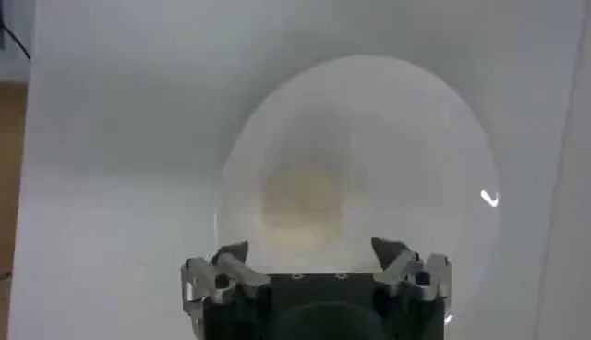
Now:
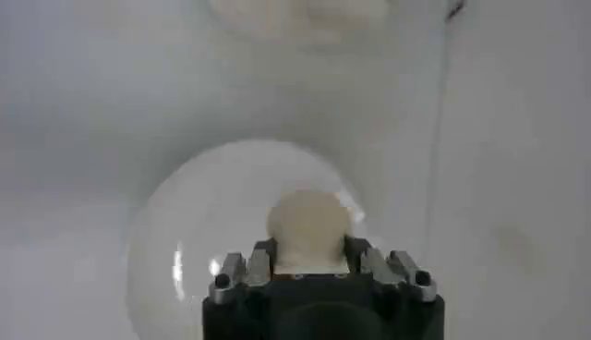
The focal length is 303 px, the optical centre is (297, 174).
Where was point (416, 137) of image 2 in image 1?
[544, 71]
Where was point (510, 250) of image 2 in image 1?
out of view
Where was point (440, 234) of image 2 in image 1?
[569, 193]
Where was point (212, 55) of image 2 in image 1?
out of view
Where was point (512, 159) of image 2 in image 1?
out of view
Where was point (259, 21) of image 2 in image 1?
out of view
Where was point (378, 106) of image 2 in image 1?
[501, 30]
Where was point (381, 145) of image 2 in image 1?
[503, 80]
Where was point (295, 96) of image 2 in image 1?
[404, 13]
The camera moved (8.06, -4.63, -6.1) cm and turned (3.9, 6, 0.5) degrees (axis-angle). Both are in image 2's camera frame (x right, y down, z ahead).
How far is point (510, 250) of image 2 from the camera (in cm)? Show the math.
Same point in image 1: out of view, so can't triangulate
Depth by eye ≈ 36.8 cm
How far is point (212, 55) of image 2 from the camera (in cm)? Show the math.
Same point in image 1: out of view, so can't triangulate
Depth by eye ≈ 36.3 cm
